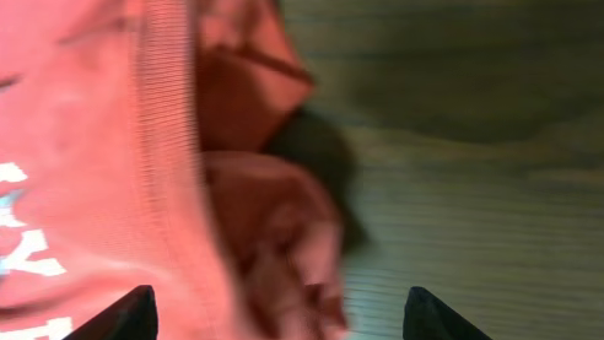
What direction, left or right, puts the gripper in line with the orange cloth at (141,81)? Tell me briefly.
From what I can see, left.

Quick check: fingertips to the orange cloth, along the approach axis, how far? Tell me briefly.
2.5 inches in the pointing direction.

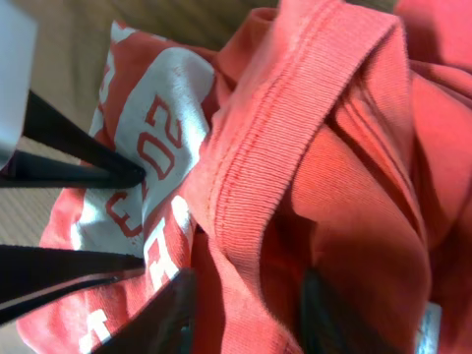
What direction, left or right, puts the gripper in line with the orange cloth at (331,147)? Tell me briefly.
From what I can see, right.

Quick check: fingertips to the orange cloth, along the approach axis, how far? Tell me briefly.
0.4 inches in the pointing direction.

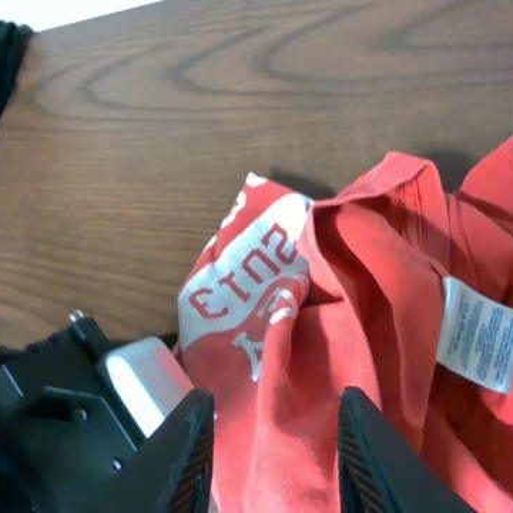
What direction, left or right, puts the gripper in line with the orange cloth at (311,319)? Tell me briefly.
From what I can see, right.

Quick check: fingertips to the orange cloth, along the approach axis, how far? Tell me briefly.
4.0 inches in the pointing direction.

